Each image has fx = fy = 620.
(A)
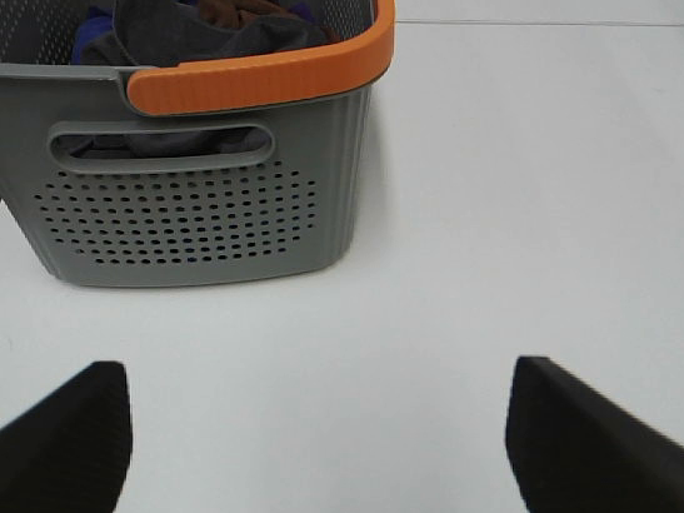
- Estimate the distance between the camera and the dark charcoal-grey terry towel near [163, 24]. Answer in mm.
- The camera is 499 mm from the dark charcoal-grey terry towel near [163, 24].
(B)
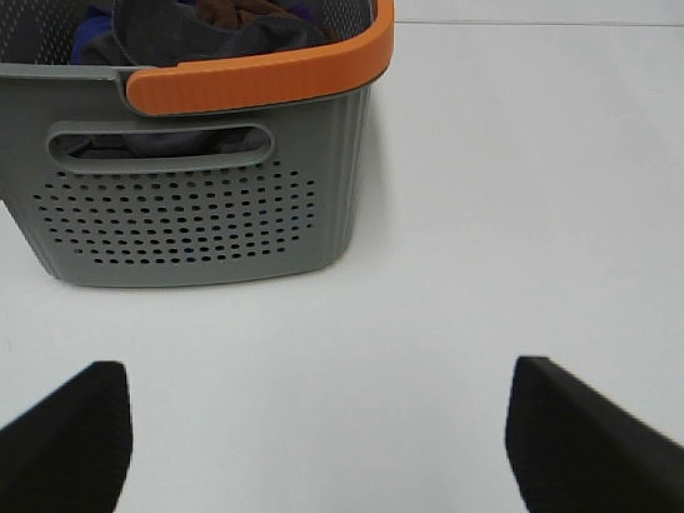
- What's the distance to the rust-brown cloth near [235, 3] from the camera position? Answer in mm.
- I'd say 579 mm.
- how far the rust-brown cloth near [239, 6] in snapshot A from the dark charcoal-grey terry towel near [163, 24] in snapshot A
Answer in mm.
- About 106 mm, straight-line.
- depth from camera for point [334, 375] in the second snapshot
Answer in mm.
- Estimated at 407 mm.
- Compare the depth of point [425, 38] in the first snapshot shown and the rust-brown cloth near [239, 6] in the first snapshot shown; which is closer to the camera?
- the rust-brown cloth near [239, 6] in the first snapshot shown
